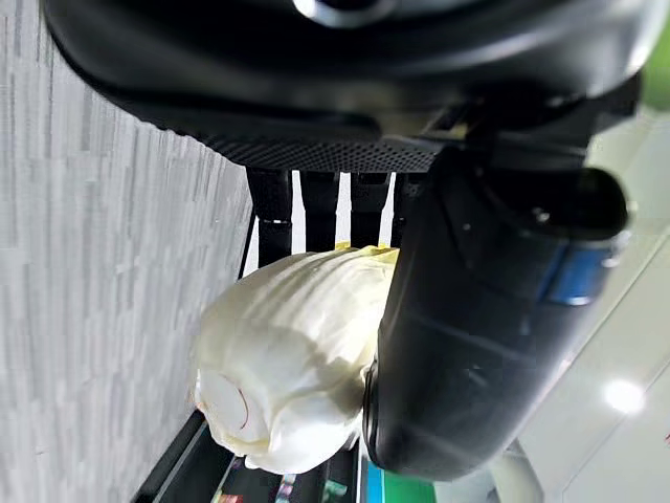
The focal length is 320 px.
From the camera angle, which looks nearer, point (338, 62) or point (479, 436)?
point (338, 62)

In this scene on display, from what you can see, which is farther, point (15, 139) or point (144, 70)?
point (15, 139)

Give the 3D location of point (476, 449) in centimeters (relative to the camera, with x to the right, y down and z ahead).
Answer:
(2.7, 3.9, 6.8)

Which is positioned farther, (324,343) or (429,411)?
(324,343)

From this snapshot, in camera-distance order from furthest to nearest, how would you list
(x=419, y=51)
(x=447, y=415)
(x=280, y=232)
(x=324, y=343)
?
(x=280, y=232) > (x=324, y=343) > (x=447, y=415) > (x=419, y=51)

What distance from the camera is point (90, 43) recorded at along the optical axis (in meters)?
0.047

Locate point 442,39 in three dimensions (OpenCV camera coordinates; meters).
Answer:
(0.012, -0.030, 0.042)

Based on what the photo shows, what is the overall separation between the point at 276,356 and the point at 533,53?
0.280 ft

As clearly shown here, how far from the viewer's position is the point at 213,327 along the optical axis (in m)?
0.096

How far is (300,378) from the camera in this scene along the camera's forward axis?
0.294 feet

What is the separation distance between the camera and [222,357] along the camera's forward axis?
9.2cm

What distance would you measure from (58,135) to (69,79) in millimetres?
154

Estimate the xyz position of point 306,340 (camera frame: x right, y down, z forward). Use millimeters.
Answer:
(-13, 22, 94)

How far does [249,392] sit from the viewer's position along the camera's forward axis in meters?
0.089

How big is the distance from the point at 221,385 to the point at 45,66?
112.6 centimetres

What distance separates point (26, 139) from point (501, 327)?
3.830 feet

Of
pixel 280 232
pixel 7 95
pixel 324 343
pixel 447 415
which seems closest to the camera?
pixel 447 415

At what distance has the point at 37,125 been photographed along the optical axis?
2.639 ft

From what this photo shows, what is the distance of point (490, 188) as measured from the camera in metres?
0.046

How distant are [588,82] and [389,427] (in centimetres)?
7.4

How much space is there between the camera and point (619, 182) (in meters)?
0.046

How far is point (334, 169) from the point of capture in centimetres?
8.8
